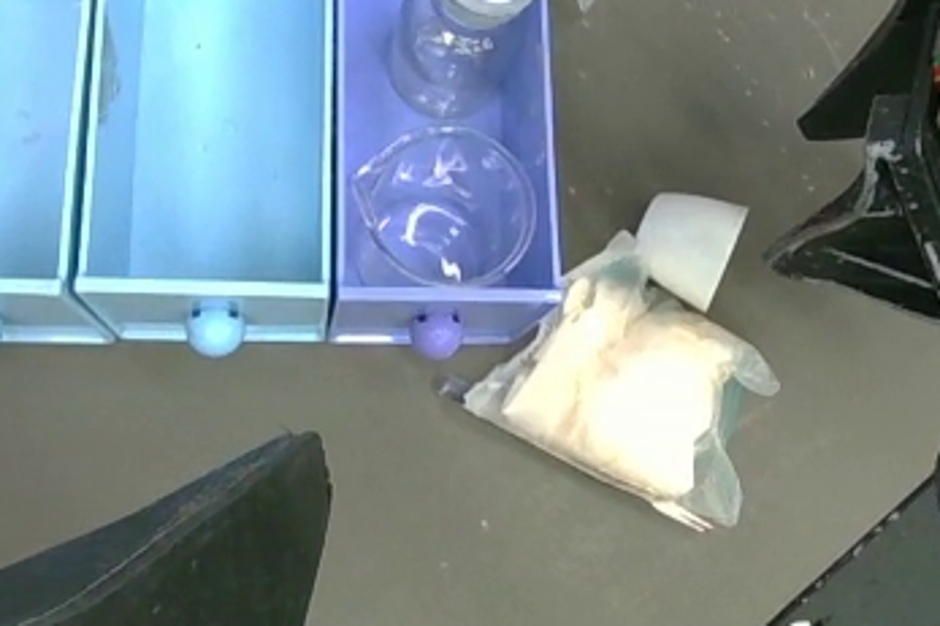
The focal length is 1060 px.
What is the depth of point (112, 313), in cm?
34.7
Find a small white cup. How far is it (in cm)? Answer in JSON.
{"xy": [689, 231], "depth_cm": 42.2}
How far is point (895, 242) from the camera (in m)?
0.37
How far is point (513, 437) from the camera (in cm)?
41.8
